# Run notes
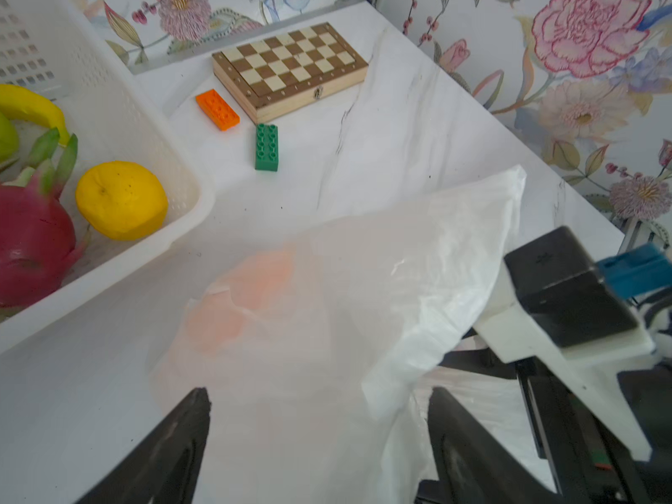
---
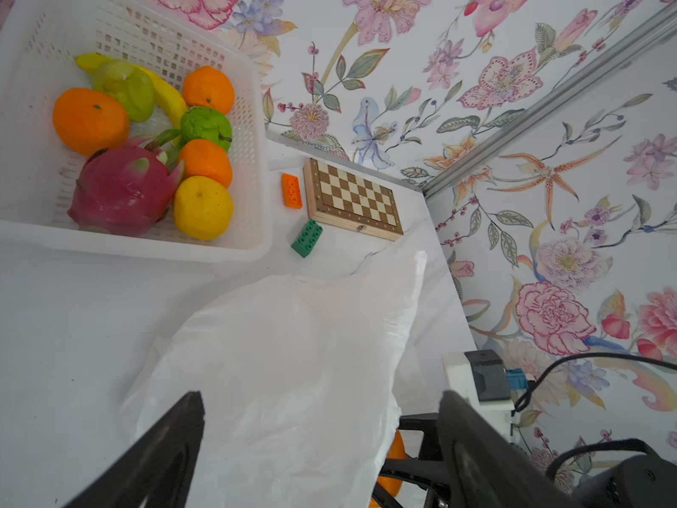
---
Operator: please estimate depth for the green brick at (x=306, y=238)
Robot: approximately 49.4 centimeters
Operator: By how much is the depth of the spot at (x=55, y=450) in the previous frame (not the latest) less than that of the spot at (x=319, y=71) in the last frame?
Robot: 29.5 centimeters
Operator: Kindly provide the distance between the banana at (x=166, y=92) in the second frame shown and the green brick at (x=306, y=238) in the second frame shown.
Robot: approximately 29.8 centimeters
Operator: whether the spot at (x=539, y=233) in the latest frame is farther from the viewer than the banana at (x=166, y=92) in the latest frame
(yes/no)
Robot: yes
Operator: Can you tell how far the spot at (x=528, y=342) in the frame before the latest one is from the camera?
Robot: approximately 11.8 centimeters
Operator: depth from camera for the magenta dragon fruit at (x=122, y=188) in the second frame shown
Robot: approximately 27.8 centimeters
